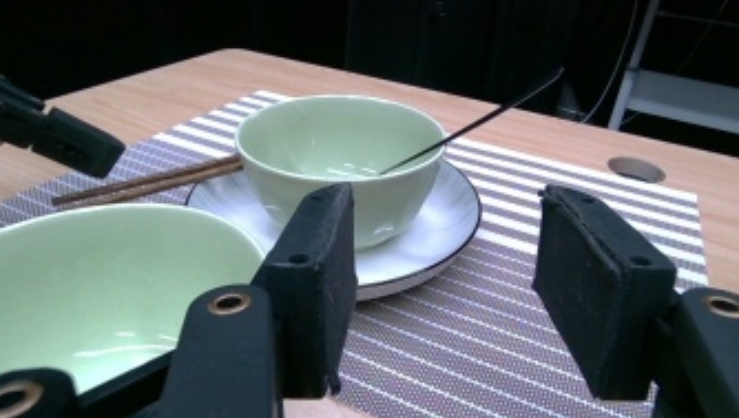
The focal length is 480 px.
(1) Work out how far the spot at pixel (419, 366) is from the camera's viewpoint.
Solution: 23 centimetres from the camera.
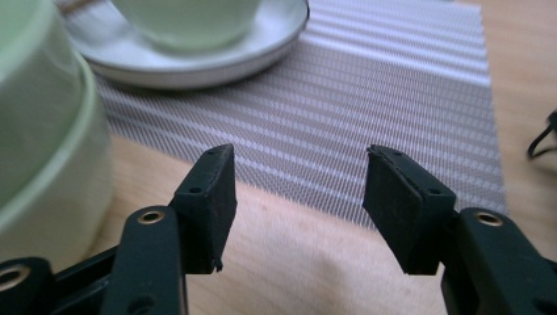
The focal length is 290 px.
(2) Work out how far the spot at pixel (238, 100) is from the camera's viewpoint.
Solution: 19 centimetres from the camera.
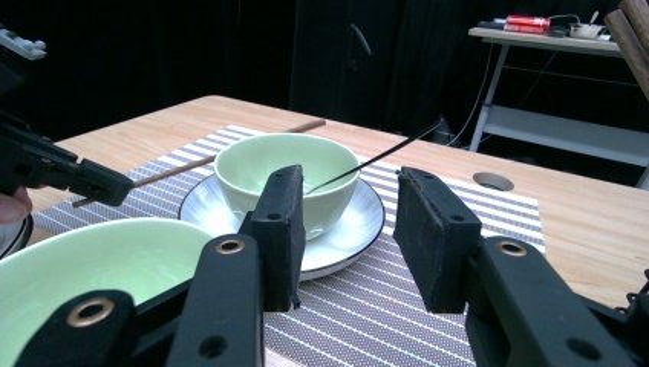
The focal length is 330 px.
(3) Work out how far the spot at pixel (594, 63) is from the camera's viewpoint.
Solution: 154 centimetres from the camera.
